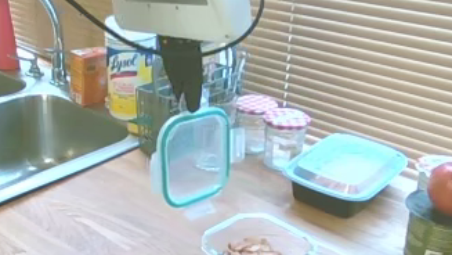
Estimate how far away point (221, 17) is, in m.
0.553
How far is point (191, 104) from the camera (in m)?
0.678
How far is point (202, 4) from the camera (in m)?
0.569
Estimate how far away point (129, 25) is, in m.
0.679
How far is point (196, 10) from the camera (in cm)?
57.9
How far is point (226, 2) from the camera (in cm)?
54.5
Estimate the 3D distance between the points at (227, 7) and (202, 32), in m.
0.049
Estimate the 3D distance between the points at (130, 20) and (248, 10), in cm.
16.8
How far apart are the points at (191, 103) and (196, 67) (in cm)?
4.6
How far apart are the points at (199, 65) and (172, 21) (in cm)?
6.7
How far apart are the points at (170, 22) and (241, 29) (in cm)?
9.3
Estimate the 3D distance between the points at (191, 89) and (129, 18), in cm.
11.8
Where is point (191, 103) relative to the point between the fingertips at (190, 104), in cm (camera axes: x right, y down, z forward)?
0.1, 0.1, -1.5
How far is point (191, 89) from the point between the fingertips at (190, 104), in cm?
3.0
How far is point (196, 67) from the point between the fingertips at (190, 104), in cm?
5.5
